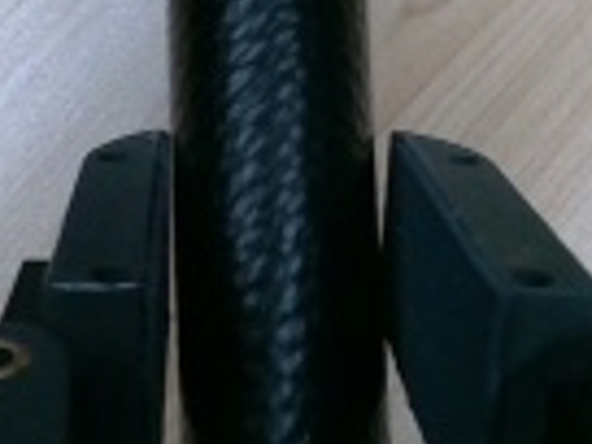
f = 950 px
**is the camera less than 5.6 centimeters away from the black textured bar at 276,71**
no

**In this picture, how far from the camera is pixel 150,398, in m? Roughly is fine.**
About 0.08 meters.

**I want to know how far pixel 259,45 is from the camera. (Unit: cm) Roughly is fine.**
It's 10 centimeters away.

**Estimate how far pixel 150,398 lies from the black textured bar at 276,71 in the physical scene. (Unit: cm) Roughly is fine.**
That's roughly 4 centimeters.

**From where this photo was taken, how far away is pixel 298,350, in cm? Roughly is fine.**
9 centimeters.

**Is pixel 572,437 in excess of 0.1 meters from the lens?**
no

